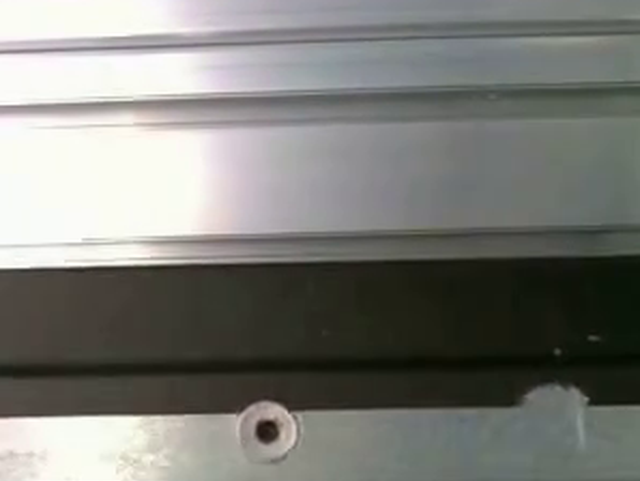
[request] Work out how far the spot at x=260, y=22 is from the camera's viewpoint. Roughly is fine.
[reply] The spot at x=260, y=22 sits 245mm from the camera.
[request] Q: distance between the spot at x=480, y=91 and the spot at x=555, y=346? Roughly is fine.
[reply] The actual distance between the spot at x=480, y=91 and the spot at x=555, y=346 is close to 181mm.
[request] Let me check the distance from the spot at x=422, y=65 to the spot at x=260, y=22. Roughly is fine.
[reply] The estimated distance from the spot at x=260, y=22 to the spot at x=422, y=65 is 46mm.
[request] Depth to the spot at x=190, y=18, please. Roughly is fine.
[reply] In this image, the depth of the spot at x=190, y=18 is roughly 247mm.
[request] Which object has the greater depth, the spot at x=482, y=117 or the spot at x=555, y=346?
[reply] Of the spot at x=482, y=117 and the spot at x=555, y=346, the more remote from the camera is the spot at x=482, y=117.
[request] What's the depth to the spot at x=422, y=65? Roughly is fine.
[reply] Seen from the camera, the spot at x=422, y=65 lies at a depth of 239mm.
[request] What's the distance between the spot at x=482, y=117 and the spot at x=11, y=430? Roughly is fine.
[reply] The distance from the spot at x=482, y=117 to the spot at x=11, y=430 is 188mm.
